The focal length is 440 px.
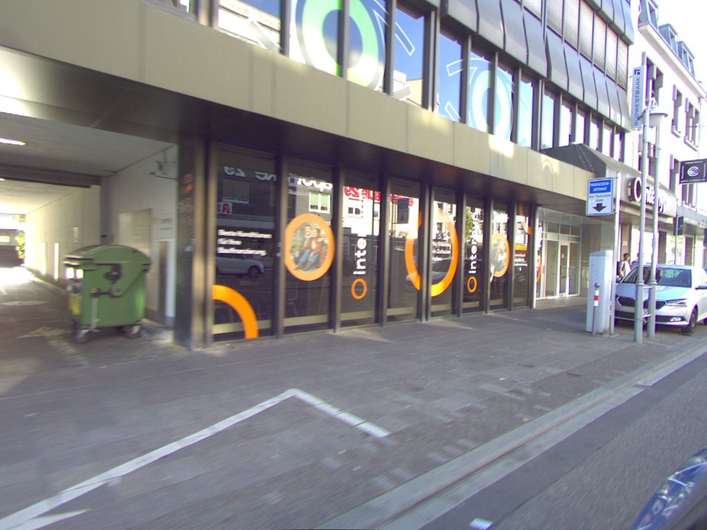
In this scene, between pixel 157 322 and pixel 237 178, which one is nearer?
pixel 157 322

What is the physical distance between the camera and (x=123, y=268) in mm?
6470

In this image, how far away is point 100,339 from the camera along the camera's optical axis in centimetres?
648

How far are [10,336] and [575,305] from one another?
14.4 metres

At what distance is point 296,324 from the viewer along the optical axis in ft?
27.8

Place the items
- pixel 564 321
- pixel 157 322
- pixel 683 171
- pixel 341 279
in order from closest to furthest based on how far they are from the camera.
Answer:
1. pixel 157 322
2. pixel 341 279
3. pixel 564 321
4. pixel 683 171

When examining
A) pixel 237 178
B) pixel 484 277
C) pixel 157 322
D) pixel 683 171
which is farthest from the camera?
pixel 683 171

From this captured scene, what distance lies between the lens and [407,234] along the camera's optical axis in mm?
9437

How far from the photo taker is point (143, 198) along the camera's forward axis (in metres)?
7.80

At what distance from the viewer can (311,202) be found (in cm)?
1061

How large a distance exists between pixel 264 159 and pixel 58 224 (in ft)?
35.5

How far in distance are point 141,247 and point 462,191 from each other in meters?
7.21

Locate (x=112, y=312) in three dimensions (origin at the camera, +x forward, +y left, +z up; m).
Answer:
(6.47, 3.66, -0.69)

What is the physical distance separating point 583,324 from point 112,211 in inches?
425

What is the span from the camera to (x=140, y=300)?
676cm

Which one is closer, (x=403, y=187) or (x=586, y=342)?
(x=586, y=342)

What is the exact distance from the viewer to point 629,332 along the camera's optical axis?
923 centimetres

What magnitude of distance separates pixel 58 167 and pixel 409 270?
7.80m

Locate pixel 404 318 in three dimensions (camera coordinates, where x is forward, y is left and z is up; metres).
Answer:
(9.32, -1.07, -1.08)

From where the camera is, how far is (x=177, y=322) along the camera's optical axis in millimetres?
6515

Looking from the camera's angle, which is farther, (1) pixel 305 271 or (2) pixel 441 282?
(2) pixel 441 282

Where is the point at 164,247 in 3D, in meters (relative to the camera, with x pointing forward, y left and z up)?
(6.97, 3.08, 0.28)

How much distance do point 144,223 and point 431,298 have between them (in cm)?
604
